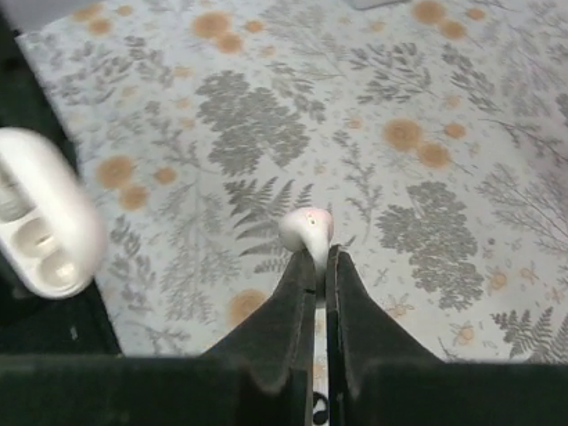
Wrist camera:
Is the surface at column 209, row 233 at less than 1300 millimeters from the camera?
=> Yes
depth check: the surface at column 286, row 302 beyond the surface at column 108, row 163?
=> No
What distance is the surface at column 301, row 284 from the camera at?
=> 115 millimeters
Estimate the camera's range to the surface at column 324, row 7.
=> 655 millimeters
